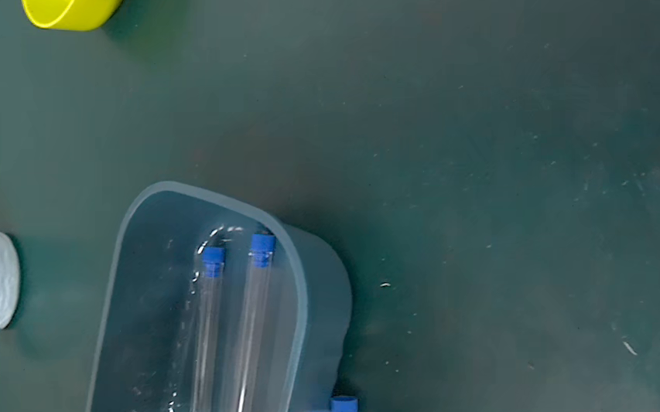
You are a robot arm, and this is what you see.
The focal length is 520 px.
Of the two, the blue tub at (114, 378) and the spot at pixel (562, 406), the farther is the blue tub at (114, 378).
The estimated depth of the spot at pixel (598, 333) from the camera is 23.8 centimeters.
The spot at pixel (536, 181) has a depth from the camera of 26.4 centimeters.
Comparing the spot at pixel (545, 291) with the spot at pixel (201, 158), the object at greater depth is the spot at pixel (201, 158).
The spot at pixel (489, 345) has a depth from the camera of 26.4 centimeters.
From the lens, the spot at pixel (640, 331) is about 22.9 centimeters away.
